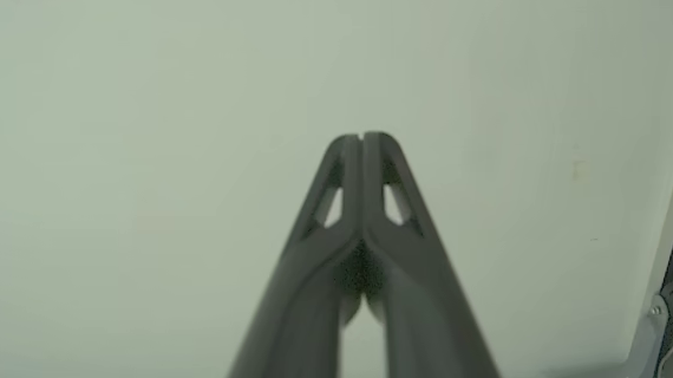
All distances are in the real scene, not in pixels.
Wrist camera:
Q: Length of the straight line joining the spot at (665,116) and the spot at (602,14)? Tell me briefly.
A: 16.4 centimetres
Q: Give the 3D distance separating the spot at (105,121) and the spot at (633,50). Answer in a sentence.
A: My estimate is 61.0 centimetres.
Q: Let me know whether the spot at (602,14) is farther from the camera than 40 centimetres. Write 1 for yes and 0 for no.
A: 1
Q: Depth check: is the spot at (660,364) in front of the spot at (665,116) from the camera's point of view? Write 1 for yes and 0 for no.
A: 0
